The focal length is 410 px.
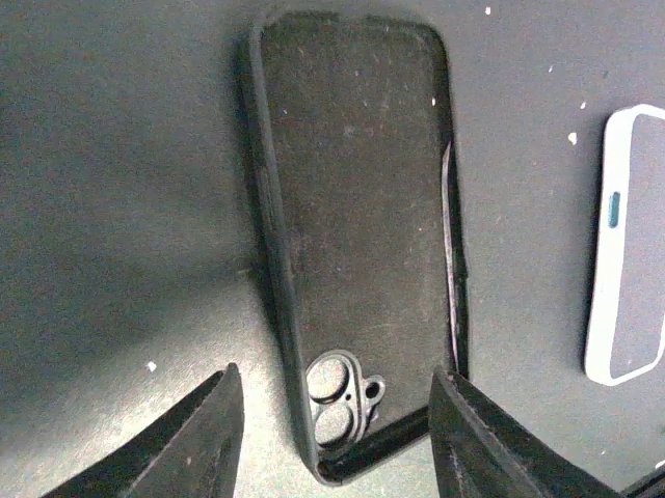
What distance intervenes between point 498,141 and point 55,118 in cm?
15.8

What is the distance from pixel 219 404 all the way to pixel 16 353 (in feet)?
0.19

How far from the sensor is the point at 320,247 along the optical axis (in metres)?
0.13

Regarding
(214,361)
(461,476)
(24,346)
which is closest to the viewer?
(461,476)

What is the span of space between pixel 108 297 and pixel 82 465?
0.04 metres

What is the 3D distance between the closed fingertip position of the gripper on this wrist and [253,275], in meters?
0.05

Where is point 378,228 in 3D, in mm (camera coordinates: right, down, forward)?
(16, -8, 146)

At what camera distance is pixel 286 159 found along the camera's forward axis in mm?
122

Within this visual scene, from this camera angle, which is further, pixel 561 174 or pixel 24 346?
pixel 561 174

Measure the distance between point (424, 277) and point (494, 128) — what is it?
0.233ft

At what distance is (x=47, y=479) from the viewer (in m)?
0.10

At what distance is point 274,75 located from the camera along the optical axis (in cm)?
11.9

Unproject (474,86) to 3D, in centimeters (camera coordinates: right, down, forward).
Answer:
(5.7, -6.7, 16.3)

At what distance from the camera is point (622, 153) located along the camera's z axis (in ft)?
0.68

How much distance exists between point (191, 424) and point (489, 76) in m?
0.17

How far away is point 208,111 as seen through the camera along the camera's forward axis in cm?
11.3

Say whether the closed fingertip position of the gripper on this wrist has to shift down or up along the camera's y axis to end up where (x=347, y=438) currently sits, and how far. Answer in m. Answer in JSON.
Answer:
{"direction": "down", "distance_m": 0.034}

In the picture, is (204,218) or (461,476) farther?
(204,218)

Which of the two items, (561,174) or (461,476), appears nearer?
(461,476)

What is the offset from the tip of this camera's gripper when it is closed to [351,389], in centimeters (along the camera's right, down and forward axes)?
(0.6, 1.6, 5.2)

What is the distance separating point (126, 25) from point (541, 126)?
0.563 feet

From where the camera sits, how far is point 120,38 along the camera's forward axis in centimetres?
10.0

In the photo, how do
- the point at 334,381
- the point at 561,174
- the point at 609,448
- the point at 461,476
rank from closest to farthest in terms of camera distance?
the point at 461,476 < the point at 334,381 < the point at 561,174 < the point at 609,448

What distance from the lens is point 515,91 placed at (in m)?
0.18

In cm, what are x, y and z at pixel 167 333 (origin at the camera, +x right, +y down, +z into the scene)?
(-4.6, 2.3, 11.4)

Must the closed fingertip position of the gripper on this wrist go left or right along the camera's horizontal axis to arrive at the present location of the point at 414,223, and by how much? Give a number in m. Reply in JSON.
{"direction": "right", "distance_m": 0.030}

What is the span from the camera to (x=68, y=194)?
3.87 inches
